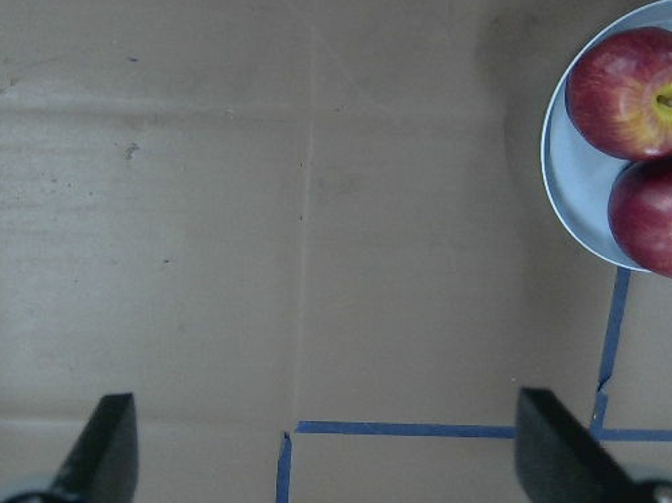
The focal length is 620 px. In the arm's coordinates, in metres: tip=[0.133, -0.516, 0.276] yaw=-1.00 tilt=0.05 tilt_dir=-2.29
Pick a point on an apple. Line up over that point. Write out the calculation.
Apple: at (636, 86)
Where the gripper would land: (291, 205)
Error right in the picture ≈ 0.195 m
Error up in the picture ≈ 0.078 m
Picture right, in the arm's axes = (cos(yaw), sin(yaw)) = (cos(-1.00), sin(-1.00)) = (0.540, -0.841)
Picture up, in the arm's axes = (-sin(yaw), cos(yaw)) = (0.841, 0.540)
Move = error right × picture right + error up × picture up = 0.195 × (0.540, -0.841) + 0.078 × (0.841, 0.540) = (0.171, -0.122) m
Target = tip + move = (0.133, -0.516) + (0.171, -0.122) = (0.304, -0.638) m
Length of the move = √(0.171² + (-0.122)²) = 0.210 m
Lined up before the move (within 0.02 m)? 0.210 ≥ 0.02, so no
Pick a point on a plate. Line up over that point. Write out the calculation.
Plate: at (578, 175)
Where the gripper would land: (291, 205)
Error right in the picture ≈ 0.197 m
Error up in the picture ≈ 0.018 m
Picture right, in the arm's axes = (cos(yaw), sin(yaw)) = (cos(-1.00), sin(-1.00)) = (0.540, -0.841)
Picture up, in the arm's axes = (-sin(yaw), cos(yaw)) = (0.841, 0.540)
Move = error right × picture right + error up × picture up = 0.197 × (0.540, -0.841) + 0.018 × (0.841, 0.540) = (0.122, -0.156) m
Target = tip + move = (0.133, -0.516) + (0.122, -0.156) = (0.255, -0.672) m
Length of the move = √(0.122² + (-0.156)²) = 0.198 m
Lined up before the move (within 0.02 m)? 0.198 ≥ 0.02, so no
